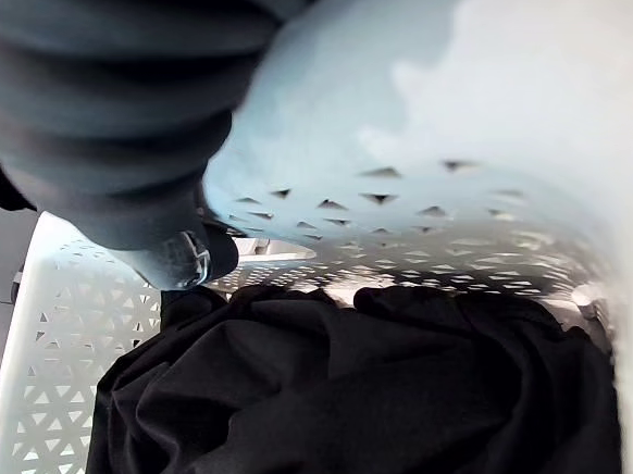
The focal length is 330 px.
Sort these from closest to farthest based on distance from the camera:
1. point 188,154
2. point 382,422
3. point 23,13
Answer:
point 23,13 < point 188,154 < point 382,422

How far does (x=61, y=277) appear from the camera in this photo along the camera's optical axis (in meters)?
0.160

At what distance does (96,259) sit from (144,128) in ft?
0.504

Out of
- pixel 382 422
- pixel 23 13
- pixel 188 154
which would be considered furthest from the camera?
pixel 382 422

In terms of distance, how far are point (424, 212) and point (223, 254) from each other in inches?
2.38

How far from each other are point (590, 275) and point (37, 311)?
214mm

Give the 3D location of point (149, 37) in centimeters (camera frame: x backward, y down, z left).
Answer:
(-4.0, -2.4, 2.0)

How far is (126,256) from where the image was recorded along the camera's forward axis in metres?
0.082

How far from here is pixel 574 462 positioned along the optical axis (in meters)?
0.066

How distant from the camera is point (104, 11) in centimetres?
3.6

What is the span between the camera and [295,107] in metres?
0.053

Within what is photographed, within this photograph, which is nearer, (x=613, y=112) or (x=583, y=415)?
(x=613, y=112)

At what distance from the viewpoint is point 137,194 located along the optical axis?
0.198 feet

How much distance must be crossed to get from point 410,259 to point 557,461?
0.183 ft

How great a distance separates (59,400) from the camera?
15.5 cm

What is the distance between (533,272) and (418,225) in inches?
1.52

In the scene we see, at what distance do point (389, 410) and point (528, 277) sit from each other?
5.4 centimetres

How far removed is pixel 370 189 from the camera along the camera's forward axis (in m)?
0.065

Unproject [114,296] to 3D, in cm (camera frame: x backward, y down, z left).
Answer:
(-17.6, 3.3, 11.1)

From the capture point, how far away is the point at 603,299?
0.248 feet

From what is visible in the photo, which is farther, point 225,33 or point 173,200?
point 173,200

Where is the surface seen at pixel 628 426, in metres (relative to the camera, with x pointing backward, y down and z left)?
(-0.062, 0.037, -0.060)

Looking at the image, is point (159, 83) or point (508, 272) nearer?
point (159, 83)
